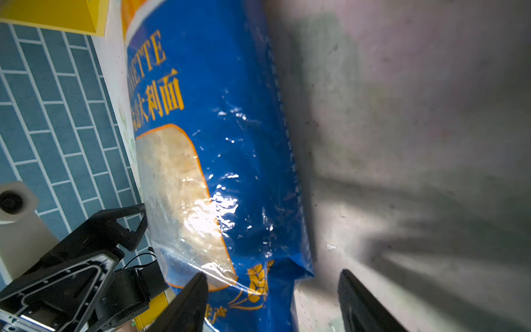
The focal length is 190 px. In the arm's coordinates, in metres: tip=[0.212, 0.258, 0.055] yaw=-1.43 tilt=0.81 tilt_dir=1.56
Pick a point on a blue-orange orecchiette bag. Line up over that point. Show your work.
Blue-orange orecchiette bag: at (235, 144)
Spot straight below the gripper: (269, 279)
Error right in the image ≈ -0.018 m
Error up in the image ≈ 0.063 m
Image right, in the arm's axes = (cos(yaw), sin(yaw)) = (cos(-1.43), sin(-1.43)) = (0.140, -0.990)
Image up, in the arm's axes = (-sin(yaw), cos(yaw)) = (0.990, 0.140)
Move = error right · image right + error up · image up = -0.018 · (0.140, -0.990) + 0.063 · (0.990, 0.140) = (0.060, 0.027) m
Goal = tip + move = (0.212, 0.258) + (0.060, 0.027) = (0.272, 0.285) m
Distance to move = √(0.060² + 0.027²) = 0.066 m
Already lined up (within 0.02 m)? 0.066 ≥ 0.02, so no
